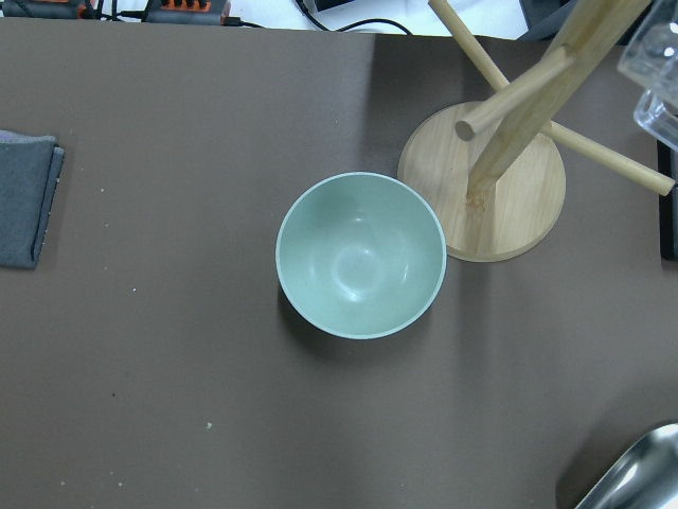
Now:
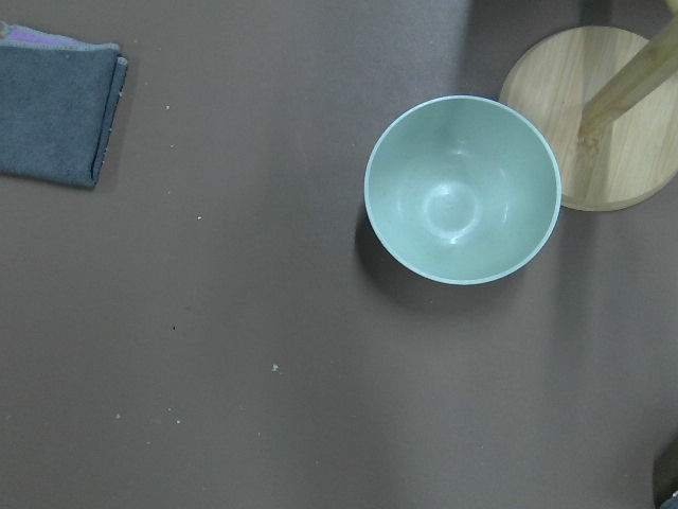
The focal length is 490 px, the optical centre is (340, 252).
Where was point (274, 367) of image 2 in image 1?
[208, 425]
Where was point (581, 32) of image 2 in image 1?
[463, 107]
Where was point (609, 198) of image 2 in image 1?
[497, 250]
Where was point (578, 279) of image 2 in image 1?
[477, 323]
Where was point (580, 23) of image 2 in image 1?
[463, 99]
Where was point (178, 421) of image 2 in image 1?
[120, 484]
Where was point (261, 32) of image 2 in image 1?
[185, 119]
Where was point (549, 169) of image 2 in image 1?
[435, 231]
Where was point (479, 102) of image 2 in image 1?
[372, 177]
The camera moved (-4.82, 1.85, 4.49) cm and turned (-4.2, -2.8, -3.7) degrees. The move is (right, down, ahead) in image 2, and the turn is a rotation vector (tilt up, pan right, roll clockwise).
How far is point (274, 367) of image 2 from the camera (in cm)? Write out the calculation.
Same point in image 1: (208, 425)
Lens distortion: small
With the camera's turn undone = (208, 425) rotated by (4.2, 2.8, 3.7) degrees = (227, 376)
Shift in x = 227 - 274 = -47 px
Pixels from centre = 227 - 340 = -113 px
Depth = (focal length × move right - pixels from centre × move ahead) / shift = (490 × (-4.82) - (-113) × 4.49) / (-47) = (-2361.8 - (-507.37)) / (-47) = -1854.43 / (-47) = 39.5 cm
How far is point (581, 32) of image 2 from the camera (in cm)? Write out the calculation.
Same point in image 1: (463, 107)
Lens distortion: small
With the camera's turn undone = (463, 107) rotated by (4.2, 2.8, 3.7) degrees = (503, 74)
Shift in x = 503 - 581 = -78 px
Pixels from centre = 503 - 340 = 163 px
Depth = (focal length × move right - pixels from centre × move ahead) / shift = (490 × (-4.82) - 163 × 4.49) / (-78) = (-2361.8 - 731.87) / (-78) = -3093.67 / (-78) = 39.7 cm
